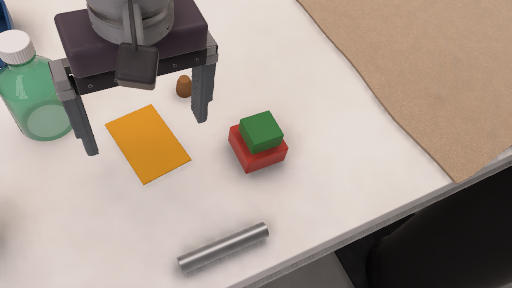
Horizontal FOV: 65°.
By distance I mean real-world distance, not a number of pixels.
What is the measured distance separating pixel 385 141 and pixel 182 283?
0.324 m

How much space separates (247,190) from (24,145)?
266 mm

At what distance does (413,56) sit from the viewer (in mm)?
655

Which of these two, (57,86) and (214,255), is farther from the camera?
(214,255)

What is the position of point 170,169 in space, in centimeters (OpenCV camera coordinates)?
(-10.2, 3.0, 48.2)

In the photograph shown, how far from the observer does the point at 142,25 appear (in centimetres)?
26.8

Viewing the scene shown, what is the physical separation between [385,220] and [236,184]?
20.7 centimetres

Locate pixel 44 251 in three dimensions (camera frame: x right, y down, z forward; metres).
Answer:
(-0.215, 0.109, 0.413)

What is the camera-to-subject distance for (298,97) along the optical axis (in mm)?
576

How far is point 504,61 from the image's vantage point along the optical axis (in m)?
0.682

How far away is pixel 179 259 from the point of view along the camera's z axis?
1.351 ft

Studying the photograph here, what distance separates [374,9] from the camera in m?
0.707

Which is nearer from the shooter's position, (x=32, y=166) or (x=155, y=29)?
(x=155, y=29)

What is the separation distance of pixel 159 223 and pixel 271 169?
14.9 cm

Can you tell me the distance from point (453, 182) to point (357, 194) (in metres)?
0.141

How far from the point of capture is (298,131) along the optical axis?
1.783ft

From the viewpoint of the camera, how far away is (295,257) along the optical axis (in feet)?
1.500

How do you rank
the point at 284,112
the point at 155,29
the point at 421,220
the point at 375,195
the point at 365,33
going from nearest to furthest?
the point at 155,29, the point at 375,195, the point at 284,112, the point at 365,33, the point at 421,220

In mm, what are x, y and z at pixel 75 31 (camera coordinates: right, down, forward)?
(-136, -84, 304)

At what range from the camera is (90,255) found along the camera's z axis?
41.7 cm

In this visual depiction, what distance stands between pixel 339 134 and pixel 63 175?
348 mm

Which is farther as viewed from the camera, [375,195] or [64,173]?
[375,195]

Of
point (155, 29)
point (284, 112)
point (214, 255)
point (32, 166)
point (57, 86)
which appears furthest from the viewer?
point (284, 112)
